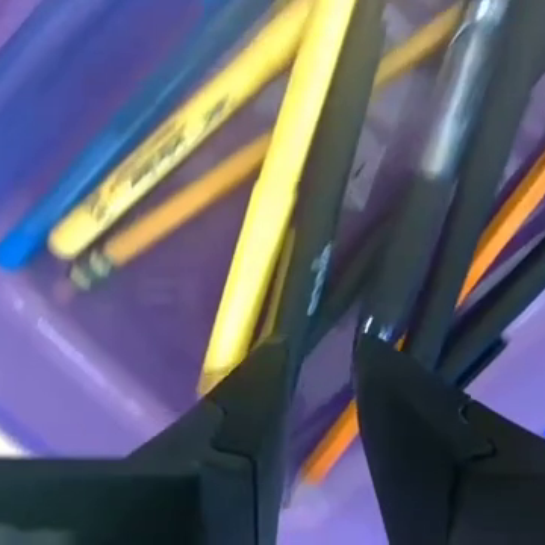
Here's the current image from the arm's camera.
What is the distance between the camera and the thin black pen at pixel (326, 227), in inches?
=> 4.5 in
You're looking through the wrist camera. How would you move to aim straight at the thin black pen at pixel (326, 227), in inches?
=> 0.0 in to the right; 1.0 in up
